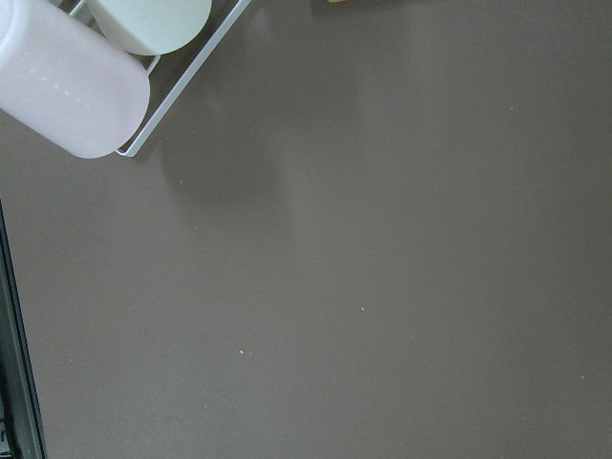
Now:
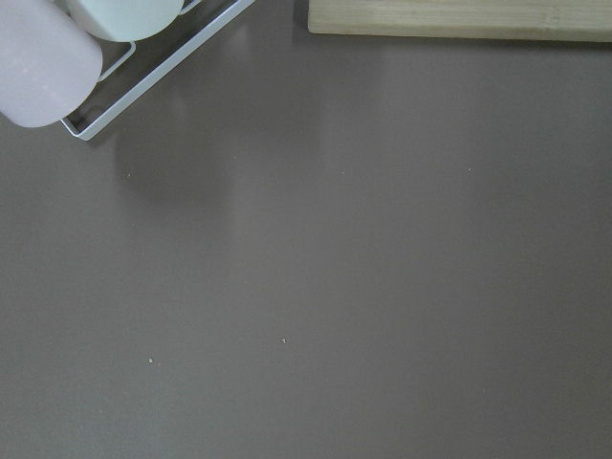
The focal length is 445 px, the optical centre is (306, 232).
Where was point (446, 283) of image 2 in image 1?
[508, 223]
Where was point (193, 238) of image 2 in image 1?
[257, 230]
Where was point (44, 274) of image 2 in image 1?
[122, 293]
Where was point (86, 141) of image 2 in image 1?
[132, 157]
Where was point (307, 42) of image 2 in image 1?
[328, 12]
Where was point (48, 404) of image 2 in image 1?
[155, 411]
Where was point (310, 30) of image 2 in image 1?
[328, 1]
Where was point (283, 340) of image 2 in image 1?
[363, 308]
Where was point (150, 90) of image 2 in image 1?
[182, 94]
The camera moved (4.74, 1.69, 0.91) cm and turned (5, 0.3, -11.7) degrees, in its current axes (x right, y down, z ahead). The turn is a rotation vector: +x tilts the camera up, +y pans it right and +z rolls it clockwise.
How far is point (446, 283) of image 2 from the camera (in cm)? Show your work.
Same point in image 1: (508, 223)
Lens distortion: small
Without the rotation = (508, 223) rotated by (-5, -0.3, 11.7) degrees = (500, 303)
Parallax in x = 500 - 446 = 54 px
Pixels from centre = 500 - 306 = 194 px
Depth = (focal length * move right - pixels from centre * move ahead) / parallax = (445 * 4.74 - 194 * 0.91) / 54 = (2109.3 - 176.54) / 54 = 1932.76 / 54 = 35.8 cm
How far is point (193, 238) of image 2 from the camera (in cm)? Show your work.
Same point in image 1: (257, 230)
Lens distortion: small
Without the rotation = (257, 230) rotated by (-5, -0.3, 11.7) degrees = (252, 258)
Parallax in x = 252 - 193 = 59 px
Pixels from centre = 252 - 306 = -54 px
Depth = (focal length * move right - pixels from centre * move ahead) / parallax = (445 * 4.74 - (-54) * 0.91) / 59 = (2109.3 - (-49.14)) / 59 = 2158.44 / 59 = 36.6 cm
